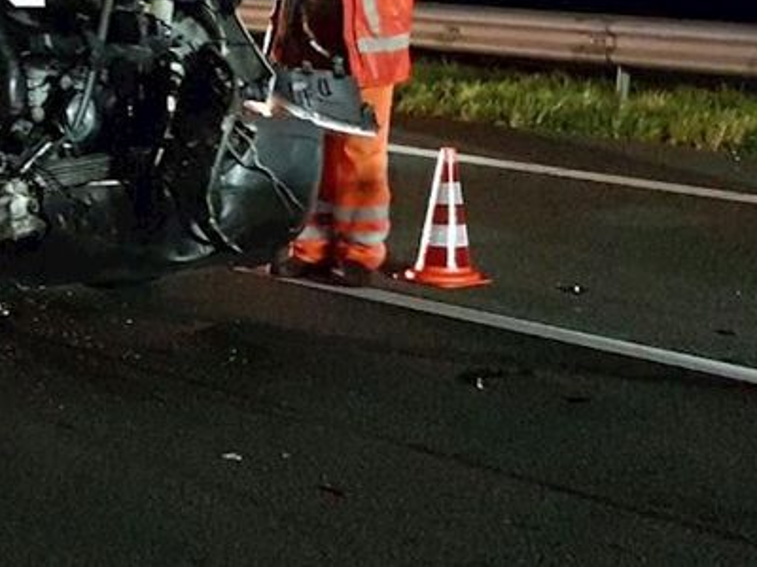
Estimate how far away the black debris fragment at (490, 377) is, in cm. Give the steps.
Opposite edges: (459, 374), (523, 373)
Real size: about 18.7 cm
Size in the image = sqrt((523 - 459)^2 + (374 - 373)^2) = 64 px
Focal length: about 2430 px
Distance = focal length * real size / size in the image = 2430 * 18.7 / 64 = 710.0 cm
